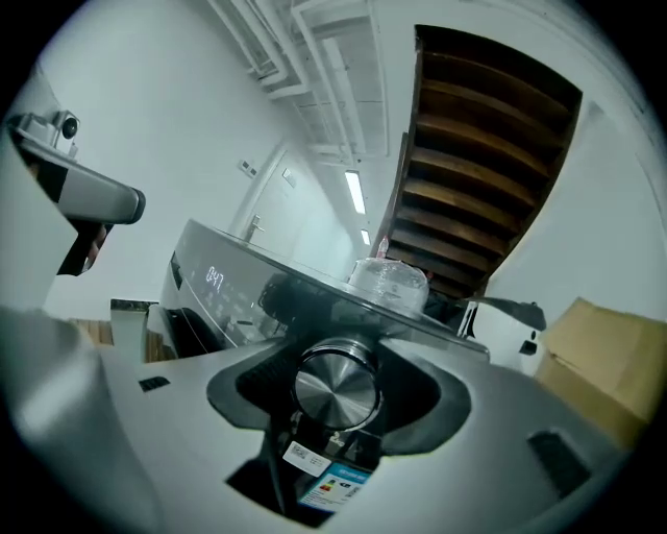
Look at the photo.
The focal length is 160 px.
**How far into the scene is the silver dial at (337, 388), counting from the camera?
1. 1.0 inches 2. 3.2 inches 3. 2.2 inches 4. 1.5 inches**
2. 3.2 inches

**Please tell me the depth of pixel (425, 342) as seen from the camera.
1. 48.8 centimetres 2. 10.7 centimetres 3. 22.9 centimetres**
2. 10.7 centimetres

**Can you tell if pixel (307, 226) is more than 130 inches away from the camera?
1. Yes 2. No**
2. No

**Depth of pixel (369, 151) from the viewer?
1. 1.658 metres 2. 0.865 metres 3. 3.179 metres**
1. 1.658 metres

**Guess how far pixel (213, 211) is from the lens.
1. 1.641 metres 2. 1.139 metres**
2. 1.139 metres

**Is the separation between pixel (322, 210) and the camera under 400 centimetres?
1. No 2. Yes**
2. Yes

